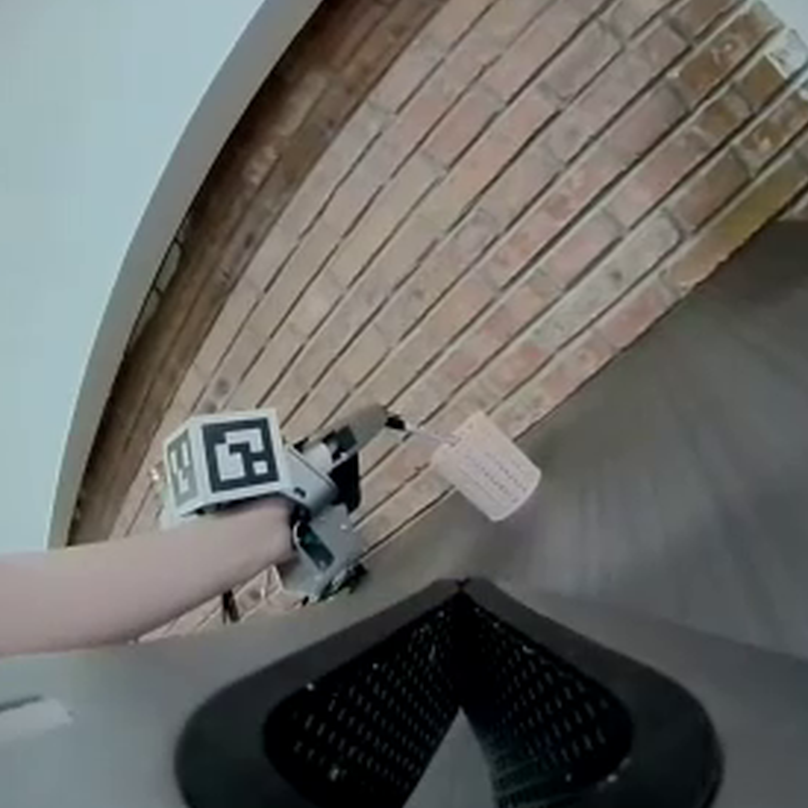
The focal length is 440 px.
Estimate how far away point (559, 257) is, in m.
0.593
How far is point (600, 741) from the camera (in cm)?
6.2
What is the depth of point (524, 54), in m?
0.520
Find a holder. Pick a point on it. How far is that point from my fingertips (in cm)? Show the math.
Where the fingertips would meet: pixel (444, 578), depth ~ 10.7 cm
Holder: pixel (489, 468), depth ~ 47.3 cm
Ahead = object depth - fingertip depth = 47.3 - 10.7 = 36.6 cm
Right of the fingertips ~ 2.6 cm
Down from the fingertips ~ 5.4 cm
Straight-line distance = sqrt(ahead**2 + right**2 + down**2) = sqrt(36.6**2 + 2.6**2 + 5.4**2) = 37.1 cm
